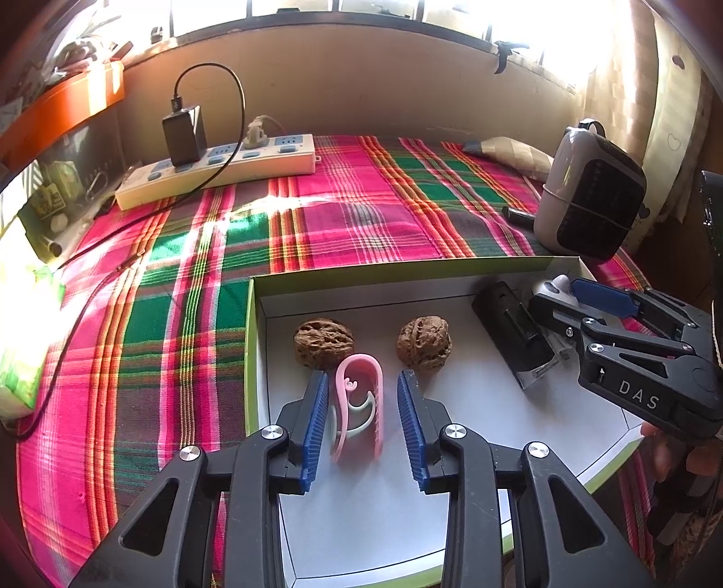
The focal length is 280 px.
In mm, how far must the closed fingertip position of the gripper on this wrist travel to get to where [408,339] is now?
30

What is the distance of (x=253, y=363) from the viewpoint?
112mm

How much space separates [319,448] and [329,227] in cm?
17.3

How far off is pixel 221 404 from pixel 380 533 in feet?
0.329

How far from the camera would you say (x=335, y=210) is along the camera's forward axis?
9.08 inches

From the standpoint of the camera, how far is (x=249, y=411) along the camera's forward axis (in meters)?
0.093

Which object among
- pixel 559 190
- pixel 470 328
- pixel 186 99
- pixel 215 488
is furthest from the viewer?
pixel 186 99

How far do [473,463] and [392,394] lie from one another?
76 mm

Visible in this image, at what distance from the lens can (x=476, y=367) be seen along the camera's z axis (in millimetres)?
149

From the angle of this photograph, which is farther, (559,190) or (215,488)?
(559,190)

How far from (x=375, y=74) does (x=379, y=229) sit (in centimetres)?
34.3

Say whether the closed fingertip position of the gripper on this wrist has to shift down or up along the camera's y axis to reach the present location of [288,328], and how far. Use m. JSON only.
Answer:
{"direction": "up", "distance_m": 0.023}

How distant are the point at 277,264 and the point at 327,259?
0.115ft

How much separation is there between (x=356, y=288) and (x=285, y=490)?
0.361 ft

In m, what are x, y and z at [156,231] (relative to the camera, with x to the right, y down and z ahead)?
(-0.196, -0.073, 0.207)

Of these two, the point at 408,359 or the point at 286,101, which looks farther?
the point at 286,101

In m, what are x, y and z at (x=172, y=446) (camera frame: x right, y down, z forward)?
(-0.098, 0.072, 0.107)

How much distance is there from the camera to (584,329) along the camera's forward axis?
0.347ft

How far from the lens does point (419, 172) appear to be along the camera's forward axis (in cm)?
30.5

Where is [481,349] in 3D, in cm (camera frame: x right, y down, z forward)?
(7.3, 2.5, 15.7)

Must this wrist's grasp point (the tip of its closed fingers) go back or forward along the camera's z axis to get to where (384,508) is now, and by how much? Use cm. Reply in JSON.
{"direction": "back", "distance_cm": 2.9}

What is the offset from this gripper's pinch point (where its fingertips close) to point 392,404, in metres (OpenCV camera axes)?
(0.016, 0.014, 0.003)

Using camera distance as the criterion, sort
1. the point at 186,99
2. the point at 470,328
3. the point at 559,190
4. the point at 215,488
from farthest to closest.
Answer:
the point at 186,99 → the point at 559,190 → the point at 470,328 → the point at 215,488

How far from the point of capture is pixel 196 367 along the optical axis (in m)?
0.135

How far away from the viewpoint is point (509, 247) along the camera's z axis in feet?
0.750

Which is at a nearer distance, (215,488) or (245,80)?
(215,488)

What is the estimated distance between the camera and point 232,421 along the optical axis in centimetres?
12.1
